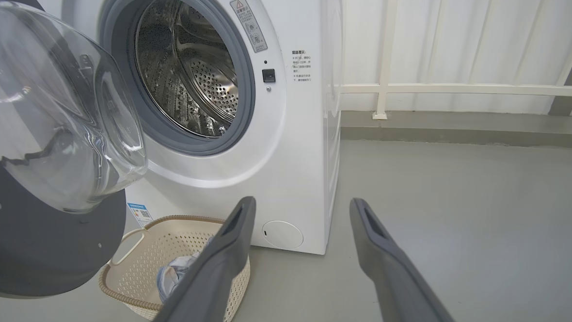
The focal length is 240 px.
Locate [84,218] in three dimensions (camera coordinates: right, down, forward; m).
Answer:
(-0.266, 0.076, 0.312)

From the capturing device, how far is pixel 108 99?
1.122 ft

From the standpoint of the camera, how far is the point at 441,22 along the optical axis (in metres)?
0.928

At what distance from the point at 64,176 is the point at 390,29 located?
110.2 centimetres

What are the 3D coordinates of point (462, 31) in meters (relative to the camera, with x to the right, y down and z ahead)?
(0.722, -0.534, 0.937)

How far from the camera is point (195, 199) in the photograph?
59.4 cm

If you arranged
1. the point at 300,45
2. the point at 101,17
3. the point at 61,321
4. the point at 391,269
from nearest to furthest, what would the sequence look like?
the point at 391,269 → the point at 300,45 → the point at 101,17 → the point at 61,321

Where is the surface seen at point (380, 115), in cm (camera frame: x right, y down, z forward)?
(45.4, -22.1, 114.0)

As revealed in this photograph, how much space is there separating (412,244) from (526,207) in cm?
39.2

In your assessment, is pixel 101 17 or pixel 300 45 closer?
pixel 300 45

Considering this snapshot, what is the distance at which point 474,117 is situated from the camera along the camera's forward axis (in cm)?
108.5

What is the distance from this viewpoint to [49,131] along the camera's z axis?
255 mm

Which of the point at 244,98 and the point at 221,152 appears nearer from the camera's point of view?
the point at 244,98

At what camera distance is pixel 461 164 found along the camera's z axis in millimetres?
881

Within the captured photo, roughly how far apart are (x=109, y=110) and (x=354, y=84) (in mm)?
1000

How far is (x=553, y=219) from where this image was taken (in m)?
0.593

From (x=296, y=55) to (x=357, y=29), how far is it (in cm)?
82.2

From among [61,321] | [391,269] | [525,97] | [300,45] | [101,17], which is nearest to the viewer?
[391,269]

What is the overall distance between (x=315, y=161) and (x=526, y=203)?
708mm

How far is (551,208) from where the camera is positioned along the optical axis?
2.062 ft

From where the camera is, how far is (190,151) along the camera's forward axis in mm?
543

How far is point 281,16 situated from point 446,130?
98.1 cm

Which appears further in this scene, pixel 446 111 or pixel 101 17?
pixel 446 111
